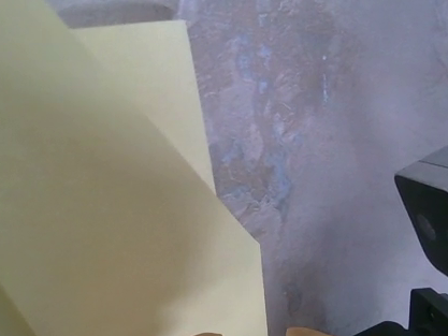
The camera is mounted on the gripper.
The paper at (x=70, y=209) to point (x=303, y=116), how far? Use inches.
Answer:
3.5in
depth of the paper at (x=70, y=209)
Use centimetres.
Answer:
8.3cm
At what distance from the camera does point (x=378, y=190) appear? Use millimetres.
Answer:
198mm
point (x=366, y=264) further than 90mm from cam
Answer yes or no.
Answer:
yes
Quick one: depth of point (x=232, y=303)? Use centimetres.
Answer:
12.1cm
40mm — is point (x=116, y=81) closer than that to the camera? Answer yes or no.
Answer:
no
